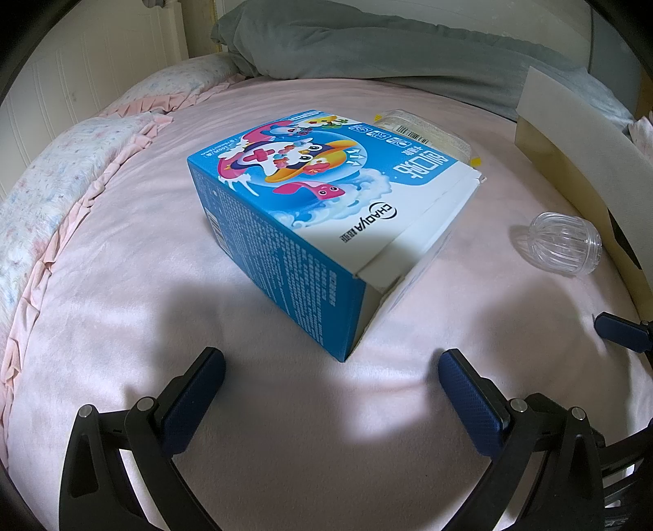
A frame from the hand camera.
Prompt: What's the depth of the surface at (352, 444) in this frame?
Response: 8.0 centimeters

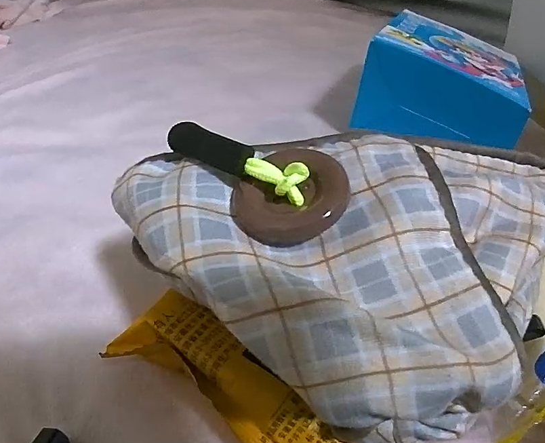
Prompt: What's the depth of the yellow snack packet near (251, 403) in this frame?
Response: 9.4 centimeters

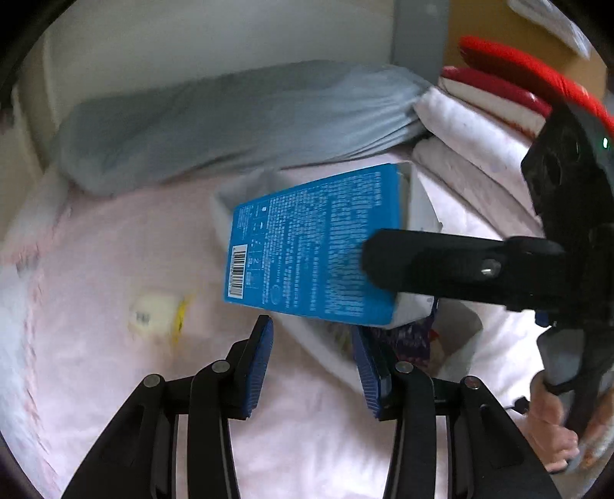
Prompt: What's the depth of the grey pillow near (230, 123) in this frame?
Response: 45.0 centimeters

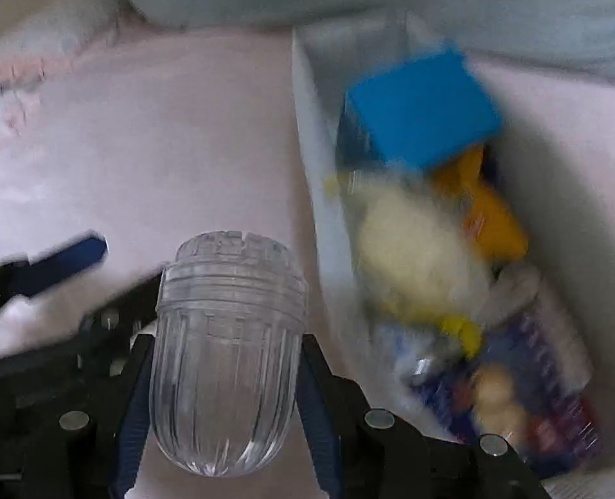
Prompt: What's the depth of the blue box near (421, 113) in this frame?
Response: 19.1 centimeters

